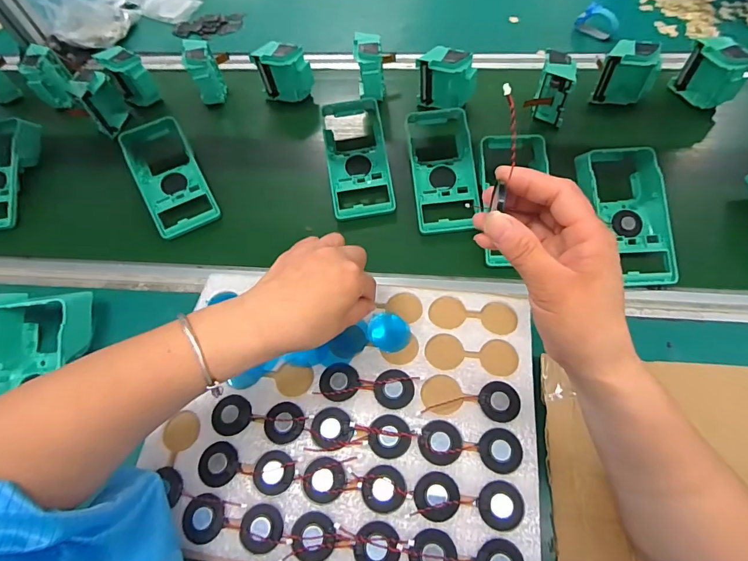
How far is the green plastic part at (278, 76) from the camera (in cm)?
65.2
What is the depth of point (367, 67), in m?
0.599
